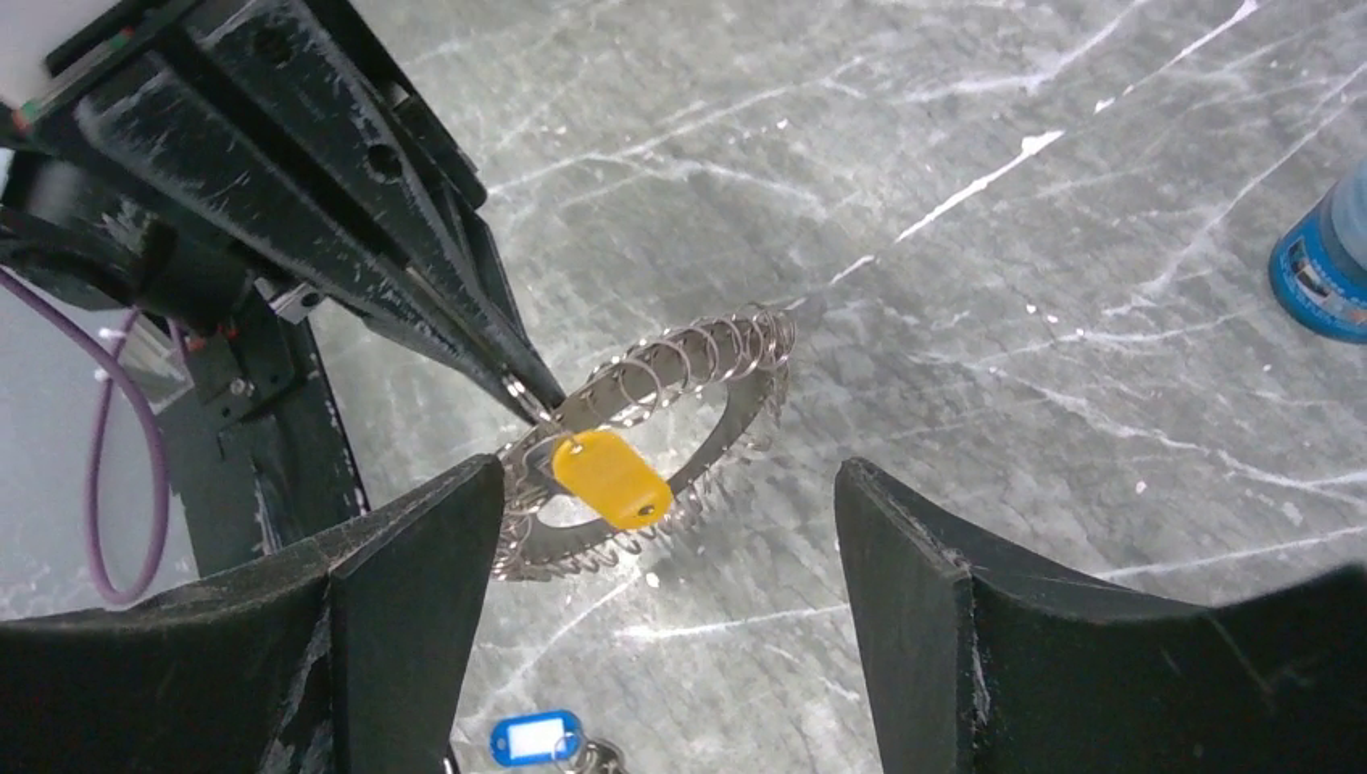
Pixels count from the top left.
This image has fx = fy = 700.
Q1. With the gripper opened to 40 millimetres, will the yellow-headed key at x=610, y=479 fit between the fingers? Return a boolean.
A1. True

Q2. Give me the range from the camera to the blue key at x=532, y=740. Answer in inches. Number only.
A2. 13.4

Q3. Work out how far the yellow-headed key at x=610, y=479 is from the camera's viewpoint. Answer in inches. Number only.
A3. 8.1

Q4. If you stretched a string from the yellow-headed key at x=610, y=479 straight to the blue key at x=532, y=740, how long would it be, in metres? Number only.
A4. 0.204

